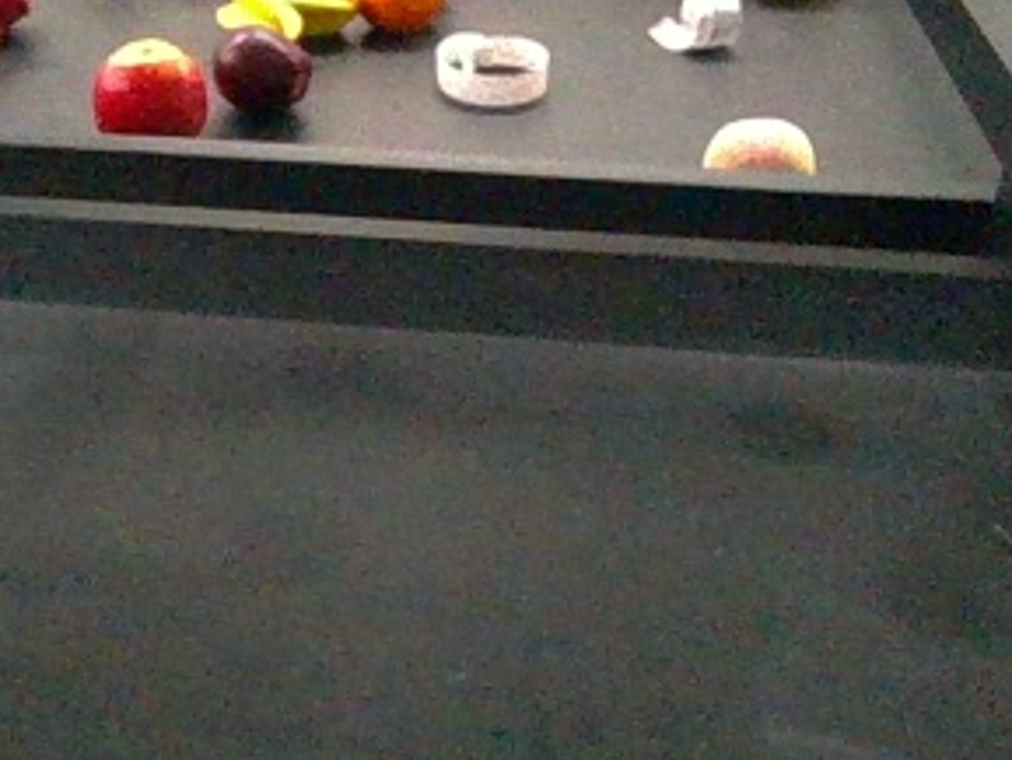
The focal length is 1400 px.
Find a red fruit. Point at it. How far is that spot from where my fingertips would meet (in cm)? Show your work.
Where the fingertips would meet: at (430, 564), depth ~ 10.0 cm
Red fruit: at (152, 92), depth ~ 111.0 cm
Forward = object depth - fingertip depth = 111.0 - 10.0 = 101.0 cm
Right of the fingertips ~ -14.2 cm
Down from the fingertips ~ -14.8 cm
Distance = sqrt(forward**2 + right**2 + down**2) = sqrt(101.0**2 + (-14.2)**2 + (-14.8)**2) = 103.1 cm
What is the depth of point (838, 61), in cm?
126.5
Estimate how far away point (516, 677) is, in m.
0.659
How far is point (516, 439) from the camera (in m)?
0.810
